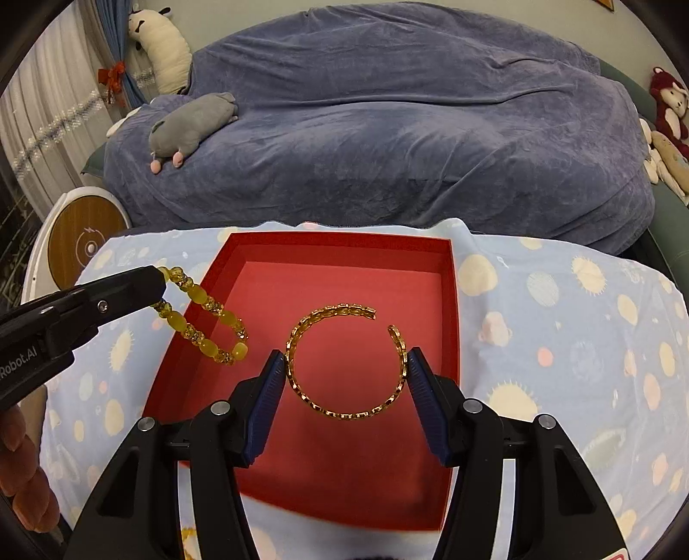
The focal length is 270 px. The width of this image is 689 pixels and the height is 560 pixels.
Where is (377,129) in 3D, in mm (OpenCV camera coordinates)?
(86, -444, 642)

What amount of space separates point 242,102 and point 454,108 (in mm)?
923

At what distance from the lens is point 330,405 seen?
0.670 ft

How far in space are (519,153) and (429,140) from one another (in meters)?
0.267

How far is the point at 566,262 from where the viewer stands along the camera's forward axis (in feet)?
0.851

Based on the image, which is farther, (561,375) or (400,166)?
(400,166)

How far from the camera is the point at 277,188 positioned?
73.7cm

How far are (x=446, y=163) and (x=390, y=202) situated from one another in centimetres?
19.8

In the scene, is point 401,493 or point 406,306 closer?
point 401,493

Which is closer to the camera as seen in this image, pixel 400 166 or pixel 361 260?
pixel 361 260

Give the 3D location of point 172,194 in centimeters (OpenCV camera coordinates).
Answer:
(-64.5, -35.2, 79.2)

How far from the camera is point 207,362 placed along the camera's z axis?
0.784 ft

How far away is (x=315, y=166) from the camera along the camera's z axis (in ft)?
2.214

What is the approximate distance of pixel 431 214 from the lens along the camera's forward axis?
72.0 cm

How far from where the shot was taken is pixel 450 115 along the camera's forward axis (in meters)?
0.680

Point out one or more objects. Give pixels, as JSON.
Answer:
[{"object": "gold open bangle", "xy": [344, 362]}, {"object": "red open box", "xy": [448, 301]}]

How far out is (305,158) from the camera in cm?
67.0

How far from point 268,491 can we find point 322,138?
2.513 ft
